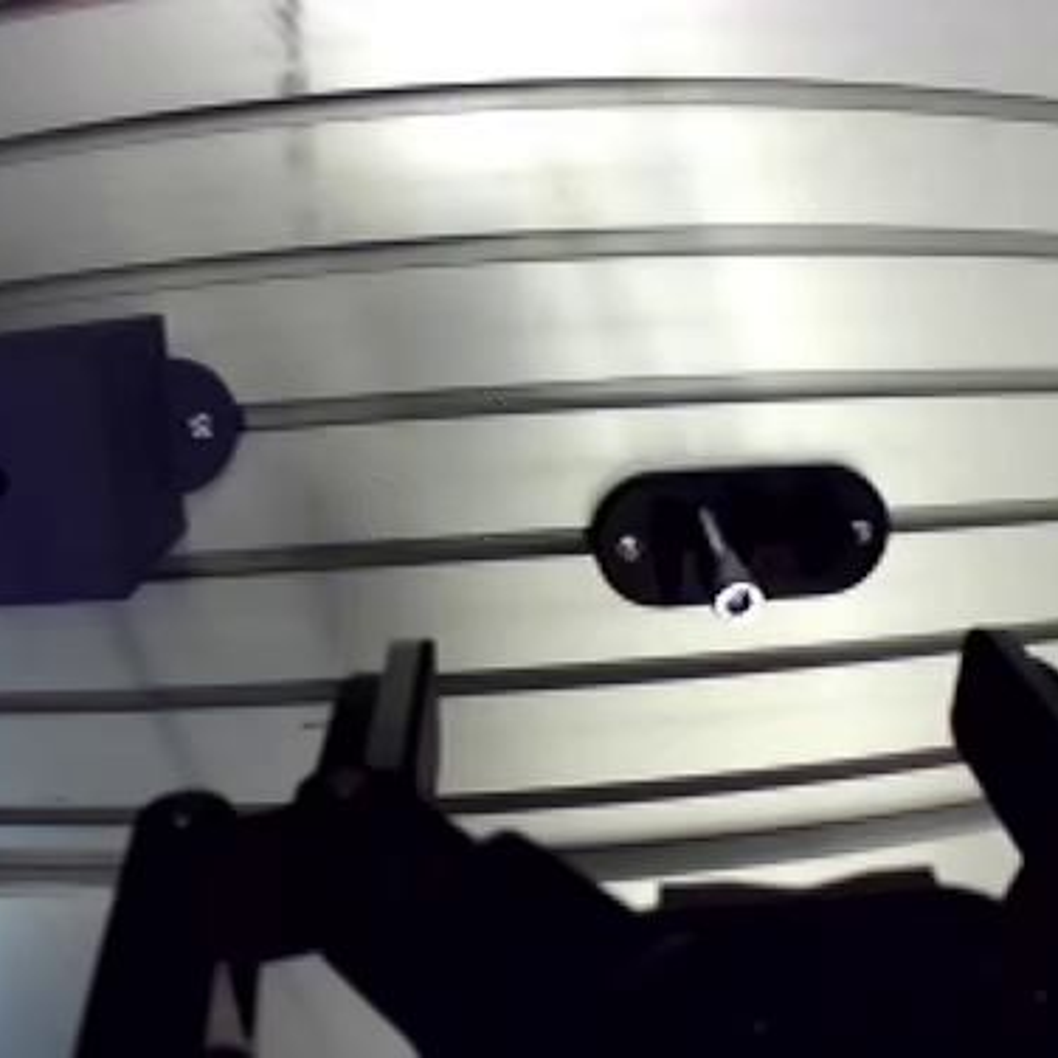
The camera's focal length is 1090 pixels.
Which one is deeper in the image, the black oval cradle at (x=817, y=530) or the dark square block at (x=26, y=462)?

the black oval cradle

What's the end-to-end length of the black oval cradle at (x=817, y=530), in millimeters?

105 millimeters

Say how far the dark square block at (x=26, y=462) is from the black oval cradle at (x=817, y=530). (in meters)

0.243 meters

